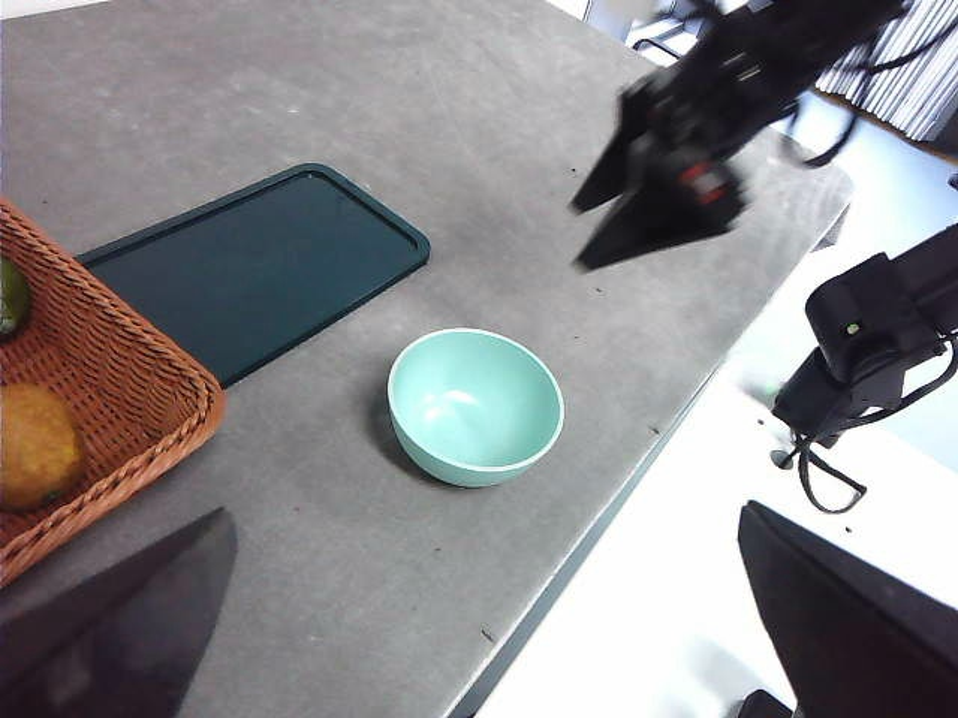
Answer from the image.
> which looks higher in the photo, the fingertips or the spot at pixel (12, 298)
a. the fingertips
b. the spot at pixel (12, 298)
b
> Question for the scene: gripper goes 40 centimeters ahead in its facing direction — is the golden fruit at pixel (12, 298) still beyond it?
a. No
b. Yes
a
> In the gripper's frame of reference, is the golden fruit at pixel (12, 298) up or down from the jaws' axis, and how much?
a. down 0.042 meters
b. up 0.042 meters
a
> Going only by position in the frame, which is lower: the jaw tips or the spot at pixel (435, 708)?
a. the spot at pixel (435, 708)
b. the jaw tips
a
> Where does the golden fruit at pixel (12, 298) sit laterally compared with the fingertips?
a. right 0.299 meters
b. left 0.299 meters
b
